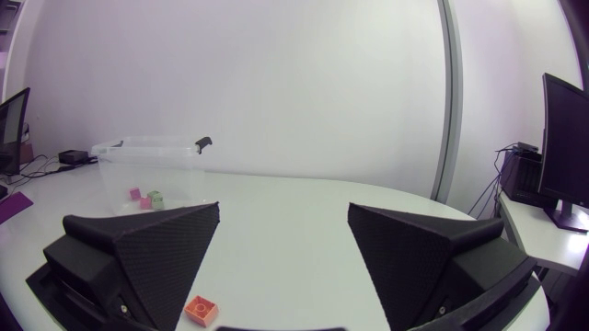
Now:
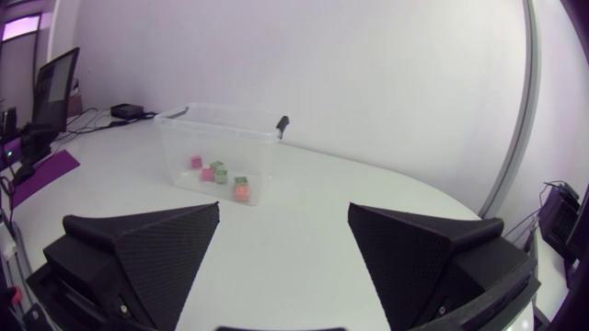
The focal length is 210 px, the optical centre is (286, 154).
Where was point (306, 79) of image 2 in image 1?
[231, 105]
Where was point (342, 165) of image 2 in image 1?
[277, 182]
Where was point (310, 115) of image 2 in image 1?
[239, 139]
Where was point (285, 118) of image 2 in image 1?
[207, 138]
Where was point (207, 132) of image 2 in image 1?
[135, 155]
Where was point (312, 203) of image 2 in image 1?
[246, 217]
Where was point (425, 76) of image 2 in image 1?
[345, 82]
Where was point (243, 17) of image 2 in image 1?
[171, 54]
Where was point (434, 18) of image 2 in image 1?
[348, 26]
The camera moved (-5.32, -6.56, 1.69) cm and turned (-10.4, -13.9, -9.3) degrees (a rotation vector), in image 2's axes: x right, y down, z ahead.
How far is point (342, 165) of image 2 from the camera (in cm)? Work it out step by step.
In image 1: (277, 182)
Lens distortion: small
Without the rotation = (277, 182) rotated by (10.4, 13.9, 9.3) degrees = (327, 146)
Disparity in y = 146 - 165 = -19 px
Pixels from centre = 146 - 154 = -8 px
Depth = (focal length * move down - pixels from centre * move ahead) / disparity = (210 * (-6.56) - (-8) * 1.69) / (-19) = (-1377.6 - (-13.52)) / (-19) = -1364.08 / (-19) = 71.8 cm
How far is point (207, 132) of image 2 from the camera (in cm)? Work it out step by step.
In image 1: (135, 155)
Lens distortion: too large to triangulate
Estimated depth: about 37.9 cm
